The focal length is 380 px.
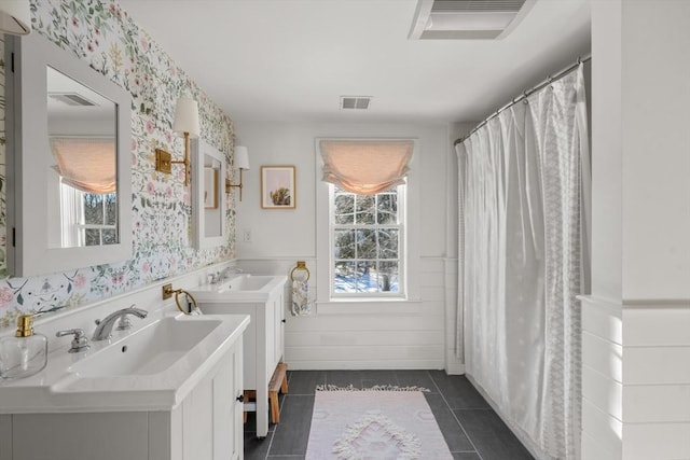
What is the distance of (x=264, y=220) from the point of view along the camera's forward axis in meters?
3.50

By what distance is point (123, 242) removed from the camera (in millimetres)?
1626

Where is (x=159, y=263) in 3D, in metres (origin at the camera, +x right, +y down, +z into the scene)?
(-1.01, 0.18, 2.04)

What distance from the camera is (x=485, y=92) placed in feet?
8.82

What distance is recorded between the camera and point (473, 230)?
119 inches

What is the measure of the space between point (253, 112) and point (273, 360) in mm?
2002

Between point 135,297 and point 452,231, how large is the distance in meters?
2.64

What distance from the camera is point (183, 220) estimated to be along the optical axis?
238cm

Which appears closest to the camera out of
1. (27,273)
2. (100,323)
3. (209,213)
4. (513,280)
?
(27,273)

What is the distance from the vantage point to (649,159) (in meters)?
1.22

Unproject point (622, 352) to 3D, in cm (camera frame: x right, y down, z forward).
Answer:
(90, 40, 122)

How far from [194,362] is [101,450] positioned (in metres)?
0.29

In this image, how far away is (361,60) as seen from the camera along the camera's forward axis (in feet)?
7.19

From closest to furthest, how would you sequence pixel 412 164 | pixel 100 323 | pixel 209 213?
pixel 100 323, pixel 209 213, pixel 412 164

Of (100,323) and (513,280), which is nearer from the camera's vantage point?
(100,323)

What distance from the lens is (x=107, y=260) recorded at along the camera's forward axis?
59.6 inches

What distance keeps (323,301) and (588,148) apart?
7.99 ft

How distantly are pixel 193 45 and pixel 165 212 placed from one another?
0.92m

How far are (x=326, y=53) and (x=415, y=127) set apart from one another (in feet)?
5.21

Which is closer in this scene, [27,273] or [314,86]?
[27,273]

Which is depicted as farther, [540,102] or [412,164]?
[412,164]

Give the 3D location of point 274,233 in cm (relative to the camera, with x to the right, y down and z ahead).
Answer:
(-66, 3, 350)

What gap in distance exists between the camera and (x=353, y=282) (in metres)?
3.63
